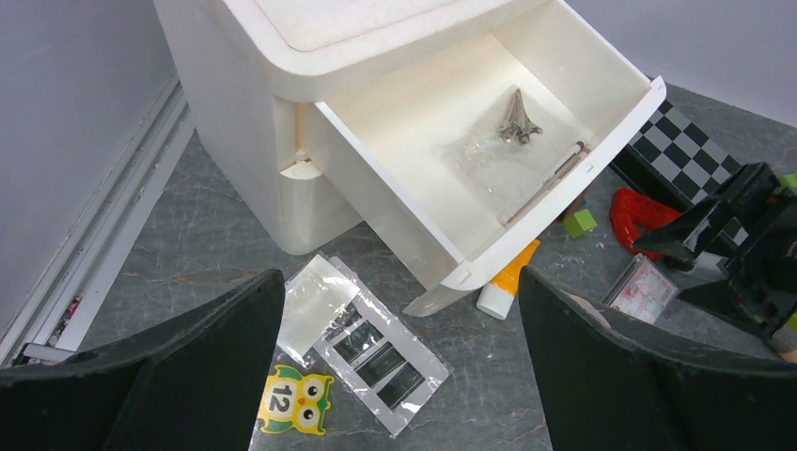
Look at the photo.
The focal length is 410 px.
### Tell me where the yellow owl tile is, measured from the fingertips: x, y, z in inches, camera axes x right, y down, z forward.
-3.6, 5.2, 7.7

